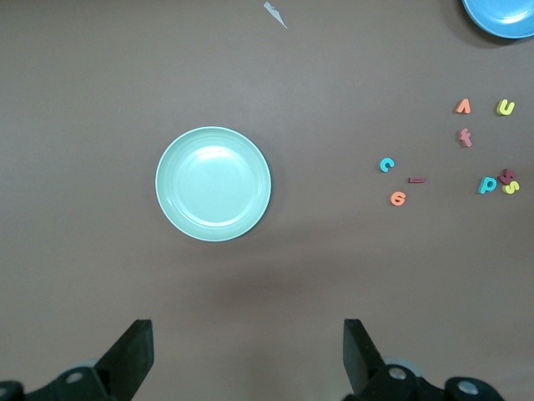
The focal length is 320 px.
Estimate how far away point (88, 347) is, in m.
0.61
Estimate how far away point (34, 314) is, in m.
0.60
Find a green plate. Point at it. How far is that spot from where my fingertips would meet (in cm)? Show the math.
Where the fingertips would meet: at (249, 326), depth: about 16.4 cm
Green plate: at (212, 175), depth: about 56.8 cm
Forward = object depth - fingertip depth = 56.8 - 16.4 = 40.4 cm
Right of the fingertips: about -9.0 cm
Down from the fingertips: about -11.3 cm
Distance = sqrt(forward^2 + right^2 + down^2) = sqrt(40.4^2 + (-9.0)^2 + (-11.3)^2) = 42.9 cm
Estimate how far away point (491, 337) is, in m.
0.63
